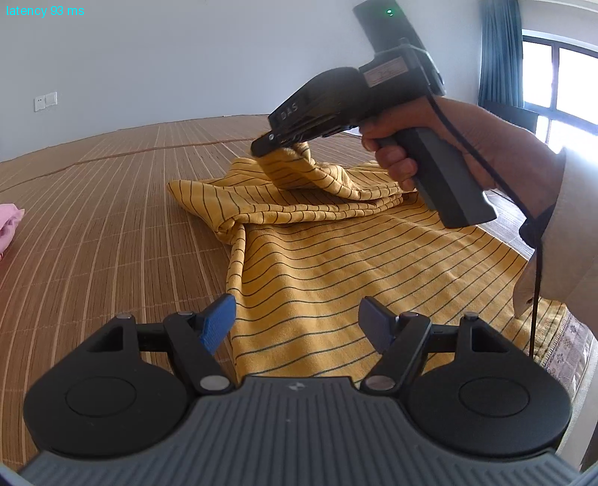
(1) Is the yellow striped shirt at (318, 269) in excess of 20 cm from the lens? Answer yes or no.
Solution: Yes.
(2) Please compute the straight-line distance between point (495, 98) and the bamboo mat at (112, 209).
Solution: 346.9 cm.
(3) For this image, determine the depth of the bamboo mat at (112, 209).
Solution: 33.4 cm.
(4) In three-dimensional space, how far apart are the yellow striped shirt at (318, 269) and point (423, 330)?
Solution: 17.3 cm.
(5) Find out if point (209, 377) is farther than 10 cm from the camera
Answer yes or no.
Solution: No.
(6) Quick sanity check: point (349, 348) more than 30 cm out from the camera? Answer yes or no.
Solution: No.
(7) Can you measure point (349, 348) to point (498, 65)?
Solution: 353.4 cm.
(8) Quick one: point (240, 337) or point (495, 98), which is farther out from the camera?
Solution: Point (495, 98).
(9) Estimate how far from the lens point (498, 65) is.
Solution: 209.1 cm.
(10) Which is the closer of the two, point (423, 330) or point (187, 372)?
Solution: Point (187, 372).
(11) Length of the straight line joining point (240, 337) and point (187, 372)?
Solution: 11.6 cm.
